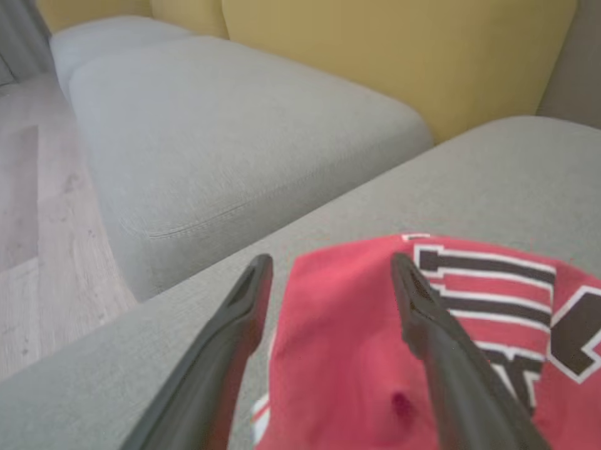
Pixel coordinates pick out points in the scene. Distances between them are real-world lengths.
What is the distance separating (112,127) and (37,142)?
1.43 m

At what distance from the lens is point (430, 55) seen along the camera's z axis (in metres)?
0.56

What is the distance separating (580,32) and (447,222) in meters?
0.65

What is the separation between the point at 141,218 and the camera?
17.41 inches

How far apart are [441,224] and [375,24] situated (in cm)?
54.8

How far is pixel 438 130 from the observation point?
2.020 ft

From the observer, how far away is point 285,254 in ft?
0.96

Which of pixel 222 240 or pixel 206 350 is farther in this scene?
pixel 222 240

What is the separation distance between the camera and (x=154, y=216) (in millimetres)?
436

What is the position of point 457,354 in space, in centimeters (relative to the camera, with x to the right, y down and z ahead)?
(3.5, 2.9, 6.3)

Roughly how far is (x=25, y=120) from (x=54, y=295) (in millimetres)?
1807

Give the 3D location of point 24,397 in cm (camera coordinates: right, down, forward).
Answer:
(-19.9, 12.5, 22.3)

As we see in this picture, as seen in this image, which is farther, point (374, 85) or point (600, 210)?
point (374, 85)

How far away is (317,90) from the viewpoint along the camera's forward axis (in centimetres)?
70.7

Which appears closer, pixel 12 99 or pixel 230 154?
pixel 230 154

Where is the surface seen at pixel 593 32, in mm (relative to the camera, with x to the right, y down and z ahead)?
(586, -392, 548)

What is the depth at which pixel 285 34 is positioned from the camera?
933 mm

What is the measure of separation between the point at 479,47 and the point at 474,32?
27mm

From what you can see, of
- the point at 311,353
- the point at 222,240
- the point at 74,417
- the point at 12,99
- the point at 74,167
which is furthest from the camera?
the point at 12,99

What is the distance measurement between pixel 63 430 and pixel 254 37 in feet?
3.95

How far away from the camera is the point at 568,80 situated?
619 mm

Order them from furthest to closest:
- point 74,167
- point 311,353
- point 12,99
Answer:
point 12,99
point 74,167
point 311,353

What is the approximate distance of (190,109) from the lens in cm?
65.9
